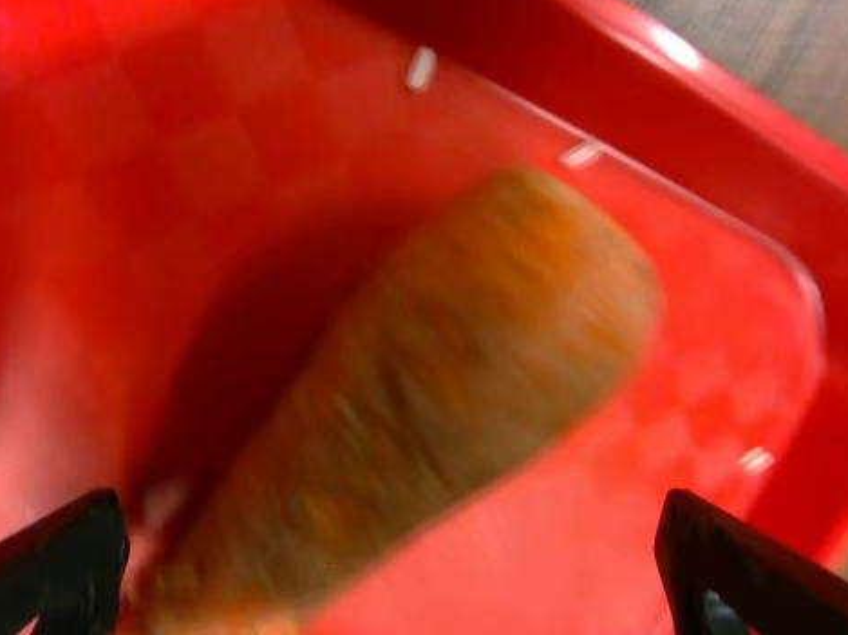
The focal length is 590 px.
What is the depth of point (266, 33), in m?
0.085
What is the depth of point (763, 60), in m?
0.109
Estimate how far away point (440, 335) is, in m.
0.070
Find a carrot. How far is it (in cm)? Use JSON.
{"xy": [481, 342], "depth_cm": 6.9}
